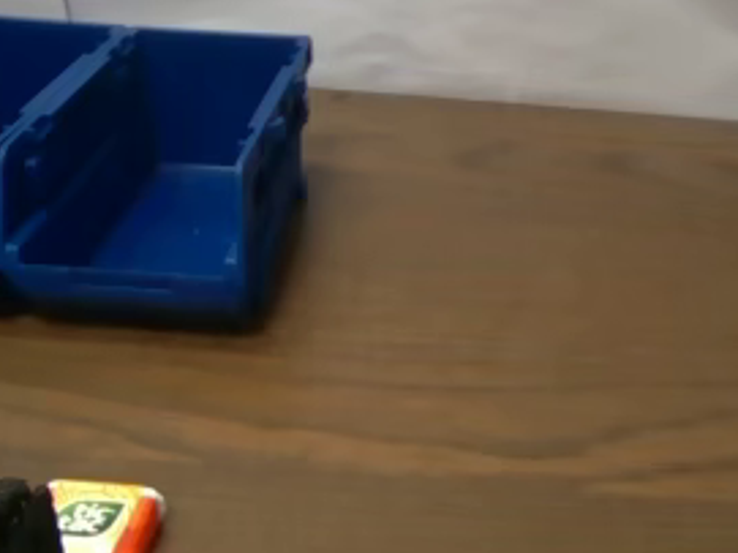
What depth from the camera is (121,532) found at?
11.35 inches

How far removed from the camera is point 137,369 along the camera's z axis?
1.235 feet

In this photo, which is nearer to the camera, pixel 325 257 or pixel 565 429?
pixel 565 429

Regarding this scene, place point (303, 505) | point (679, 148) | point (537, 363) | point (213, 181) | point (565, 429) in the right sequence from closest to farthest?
point (303, 505), point (565, 429), point (537, 363), point (213, 181), point (679, 148)

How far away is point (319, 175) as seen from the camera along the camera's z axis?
517mm

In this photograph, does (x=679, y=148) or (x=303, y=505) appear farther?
(x=679, y=148)

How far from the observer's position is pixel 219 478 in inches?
12.95

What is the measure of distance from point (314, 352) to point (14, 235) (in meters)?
0.128

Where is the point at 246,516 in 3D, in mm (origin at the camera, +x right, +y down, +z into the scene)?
(-40, 80, 314)

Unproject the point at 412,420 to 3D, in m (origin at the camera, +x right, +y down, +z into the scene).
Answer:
(0.018, 0.056, 0.351)

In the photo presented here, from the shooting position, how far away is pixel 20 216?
0.378 m

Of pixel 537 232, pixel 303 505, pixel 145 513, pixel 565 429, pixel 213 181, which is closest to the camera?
pixel 145 513

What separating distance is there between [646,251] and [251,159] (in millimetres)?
212

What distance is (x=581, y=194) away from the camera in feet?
1.646

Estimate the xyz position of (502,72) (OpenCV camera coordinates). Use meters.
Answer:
(0.089, -0.135, 0.577)

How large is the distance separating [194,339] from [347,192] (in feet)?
0.476

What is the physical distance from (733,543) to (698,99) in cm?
35.4

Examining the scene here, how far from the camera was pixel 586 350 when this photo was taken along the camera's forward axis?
387mm

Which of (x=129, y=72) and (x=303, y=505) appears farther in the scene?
(x=129, y=72)

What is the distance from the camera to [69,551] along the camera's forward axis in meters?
0.284

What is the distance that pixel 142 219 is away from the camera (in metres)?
0.468

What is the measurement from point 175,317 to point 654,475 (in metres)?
0.205

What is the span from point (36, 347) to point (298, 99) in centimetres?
16.0
